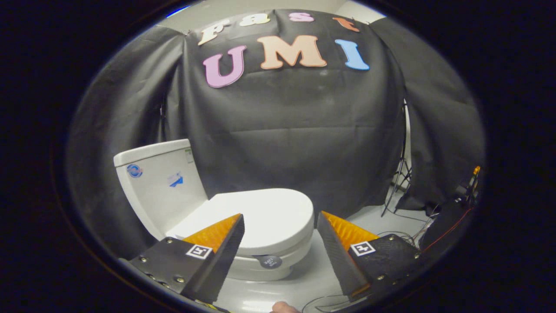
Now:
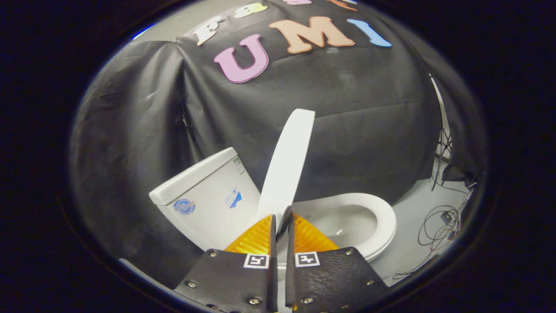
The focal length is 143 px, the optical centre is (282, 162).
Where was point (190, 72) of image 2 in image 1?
[181, 68]
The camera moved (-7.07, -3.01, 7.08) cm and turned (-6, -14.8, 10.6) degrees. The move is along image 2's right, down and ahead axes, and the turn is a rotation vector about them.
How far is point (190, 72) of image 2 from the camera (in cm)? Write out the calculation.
Same point in image 1: (181, 68)
Lens distortion: too large to triangulate
Depth ≈ 44.4 cm
